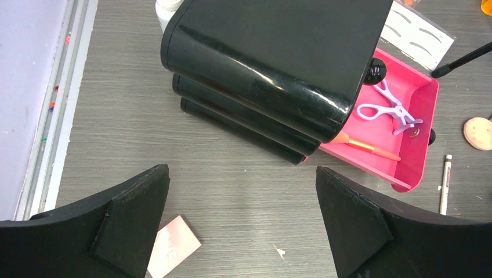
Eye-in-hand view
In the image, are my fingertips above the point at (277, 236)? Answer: yes
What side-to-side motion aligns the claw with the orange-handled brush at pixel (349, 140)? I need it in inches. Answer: 5.5 right
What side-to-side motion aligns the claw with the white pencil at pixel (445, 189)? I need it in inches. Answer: 12.7 right
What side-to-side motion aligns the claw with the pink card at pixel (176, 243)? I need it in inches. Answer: 3.6 left
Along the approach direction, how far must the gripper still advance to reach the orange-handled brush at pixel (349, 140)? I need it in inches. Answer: 5.2
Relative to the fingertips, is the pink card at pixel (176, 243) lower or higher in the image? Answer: lower
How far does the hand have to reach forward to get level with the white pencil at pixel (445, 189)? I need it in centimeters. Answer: 11.3
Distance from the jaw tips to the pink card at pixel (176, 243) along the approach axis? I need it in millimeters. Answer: 28
